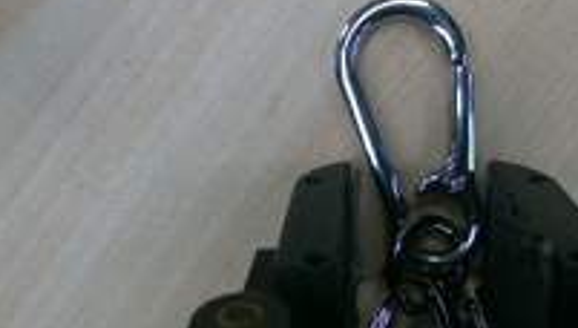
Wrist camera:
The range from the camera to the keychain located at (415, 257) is 8.9 cm.
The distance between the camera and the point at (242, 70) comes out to 11.2 cm.
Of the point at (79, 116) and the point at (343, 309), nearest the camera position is the point at (343, 309).
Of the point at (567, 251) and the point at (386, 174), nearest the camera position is the point at (567, 251).
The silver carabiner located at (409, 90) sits 10.8 cm from the camera.
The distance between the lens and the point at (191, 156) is 11.5 cm.
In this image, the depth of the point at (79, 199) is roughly 11.8 cm.
